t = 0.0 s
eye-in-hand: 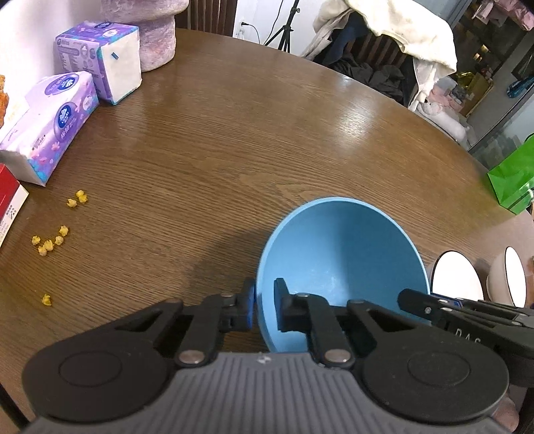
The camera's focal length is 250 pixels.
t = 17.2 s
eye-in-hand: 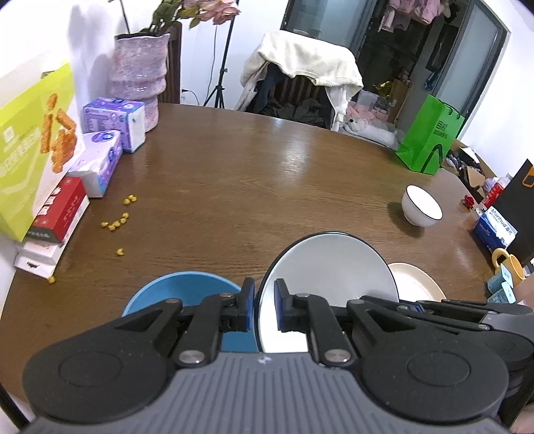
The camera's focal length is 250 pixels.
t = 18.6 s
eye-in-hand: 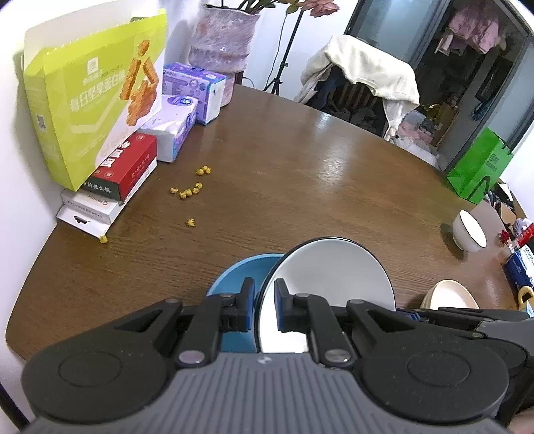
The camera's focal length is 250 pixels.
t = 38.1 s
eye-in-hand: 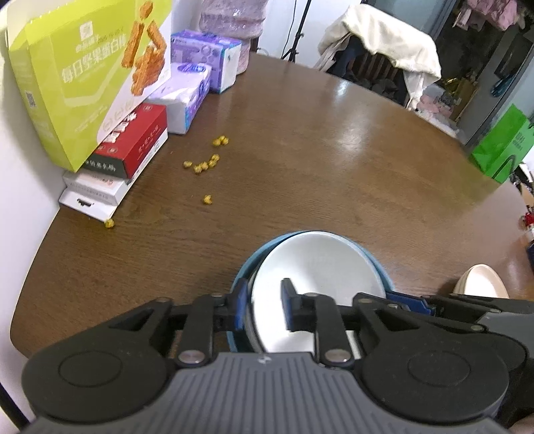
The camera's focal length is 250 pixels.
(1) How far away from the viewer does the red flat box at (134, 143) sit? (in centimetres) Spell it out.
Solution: Twenty-five centimetres
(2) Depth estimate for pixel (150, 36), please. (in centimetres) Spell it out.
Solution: Twenty-two centimetres
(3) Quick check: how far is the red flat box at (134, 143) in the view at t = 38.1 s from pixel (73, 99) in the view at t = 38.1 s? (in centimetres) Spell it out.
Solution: Ten centimetres
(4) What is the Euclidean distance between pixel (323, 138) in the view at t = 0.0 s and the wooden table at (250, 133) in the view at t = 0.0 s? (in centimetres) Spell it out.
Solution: Eleven centimetres
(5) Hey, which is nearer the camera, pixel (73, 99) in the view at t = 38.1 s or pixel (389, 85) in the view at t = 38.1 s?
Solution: Pixel (73, 99) in the view at t = 38.1 s
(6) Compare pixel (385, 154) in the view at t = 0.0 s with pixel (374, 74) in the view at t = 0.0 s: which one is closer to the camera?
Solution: Pixel (385, 154) in the view at t = 0.0 s
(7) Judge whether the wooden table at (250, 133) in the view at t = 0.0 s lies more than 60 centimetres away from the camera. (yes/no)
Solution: No
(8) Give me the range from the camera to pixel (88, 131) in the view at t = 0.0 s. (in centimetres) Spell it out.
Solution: Twenty-five centimetres
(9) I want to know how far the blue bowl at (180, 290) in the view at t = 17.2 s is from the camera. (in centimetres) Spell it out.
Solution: Twenty-seven centimetres
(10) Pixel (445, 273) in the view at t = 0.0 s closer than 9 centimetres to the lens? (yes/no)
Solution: No
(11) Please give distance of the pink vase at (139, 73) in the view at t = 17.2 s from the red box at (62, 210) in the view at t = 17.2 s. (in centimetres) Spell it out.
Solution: Thirty-four centimetres
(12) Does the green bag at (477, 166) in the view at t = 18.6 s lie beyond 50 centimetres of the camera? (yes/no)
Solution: Yes
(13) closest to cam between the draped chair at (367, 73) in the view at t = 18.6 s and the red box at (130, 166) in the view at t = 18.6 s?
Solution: The red box
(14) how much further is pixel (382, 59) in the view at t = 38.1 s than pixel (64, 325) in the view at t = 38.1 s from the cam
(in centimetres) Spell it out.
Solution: Ninety-one centimetres
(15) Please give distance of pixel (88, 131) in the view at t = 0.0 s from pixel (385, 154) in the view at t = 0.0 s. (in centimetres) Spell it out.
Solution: Forty-four centimetres
